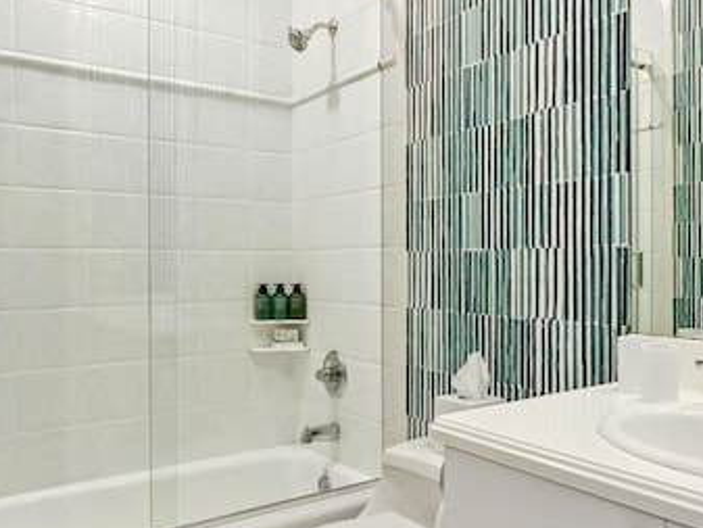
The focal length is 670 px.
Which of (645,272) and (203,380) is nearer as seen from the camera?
(645,272)

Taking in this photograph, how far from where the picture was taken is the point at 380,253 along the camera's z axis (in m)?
2.21

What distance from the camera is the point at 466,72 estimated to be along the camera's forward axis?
6.21 ft

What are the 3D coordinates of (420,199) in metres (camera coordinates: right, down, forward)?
(0.22, -0.19, 2.05)

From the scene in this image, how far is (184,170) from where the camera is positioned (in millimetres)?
2182

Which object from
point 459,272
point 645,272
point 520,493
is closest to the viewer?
point 520,493

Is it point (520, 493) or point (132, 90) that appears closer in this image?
point (520, 493)

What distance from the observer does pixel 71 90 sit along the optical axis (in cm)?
216

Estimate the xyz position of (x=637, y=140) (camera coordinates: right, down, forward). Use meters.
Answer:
(0.62, -0.27, 1.41)

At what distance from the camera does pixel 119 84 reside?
214 centimetres

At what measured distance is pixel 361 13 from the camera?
7.45ft

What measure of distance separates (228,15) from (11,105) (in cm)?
70

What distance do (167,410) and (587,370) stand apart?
129cm

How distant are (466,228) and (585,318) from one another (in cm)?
48

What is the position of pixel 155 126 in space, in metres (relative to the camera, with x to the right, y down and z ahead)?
(-0.58, -0.41, 2.15)

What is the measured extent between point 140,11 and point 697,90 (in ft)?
5.36

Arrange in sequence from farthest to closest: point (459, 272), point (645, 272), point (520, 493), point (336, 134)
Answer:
point (336, 134) → point (459, 272) → point (645, 272) → point (520, 493)

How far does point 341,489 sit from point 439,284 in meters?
0.73

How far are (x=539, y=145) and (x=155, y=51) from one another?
123 cm

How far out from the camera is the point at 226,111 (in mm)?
2276

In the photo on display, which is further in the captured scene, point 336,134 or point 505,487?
point 336,134

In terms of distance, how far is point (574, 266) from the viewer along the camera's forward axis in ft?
5.05

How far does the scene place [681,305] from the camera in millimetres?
1305
